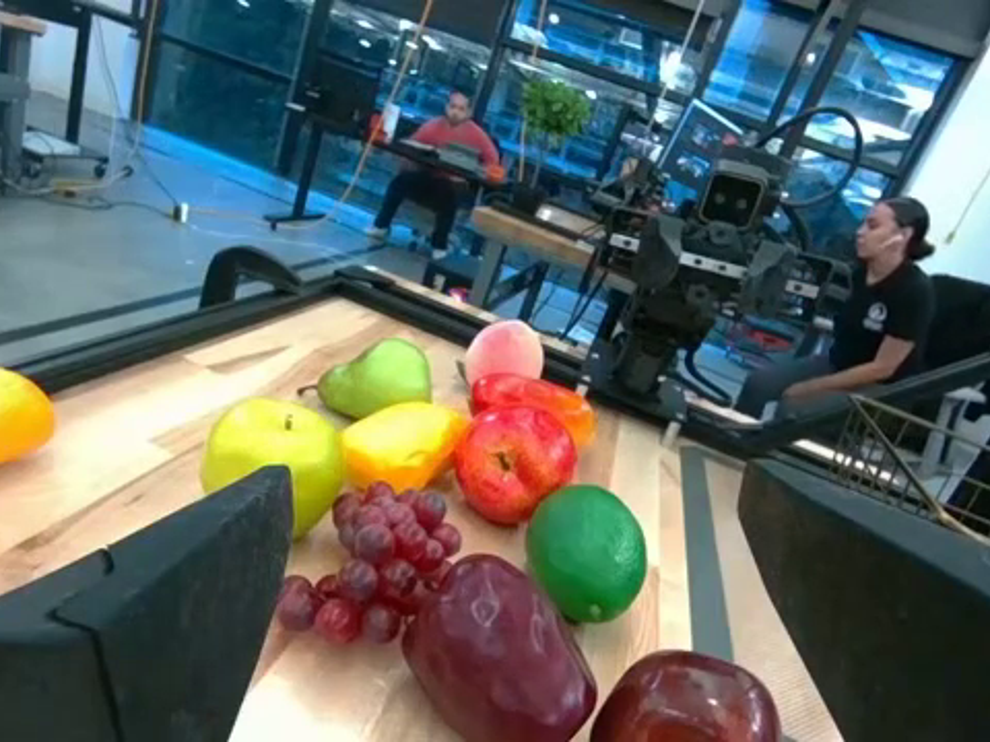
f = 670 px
[request] Suppose the robot picks up the dark maroon apple seen at column 685, row 697, then the green pear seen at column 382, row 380. Which way does its hand move between the picks, left or right?
[reply] left
[request] Which direction, right or left from the camera's perspective, does the green pear travel if someone pushes it directly away from the dark maroon apple seen at column 685, row 697?
[reply] left
[request] By the rule that equal-sized things look smaller with distance, which of two equal-sized objects at these positions would seem largest, the green pear or the dark maroon apple seen at column 685, row 697?
[reply] the dark maroon apple
[request] Switching this landscape shot to portrait by rotating it 90 degrees to the right, is the green apple seen at column 269, row 431 below or above the red fruit seen at column 516, row 454?
[reply] above
[request] In a depth visualization where nearer surfaces are drawn brighter, which would appear darker, the green pear or the dark maroon apple seen at column 685, row 697?
[reply] the green pear
[request] Reading the picture as a north-up map, is the green pear further south than the dark maroon apple seen at column 685, row 697?
[reply] no
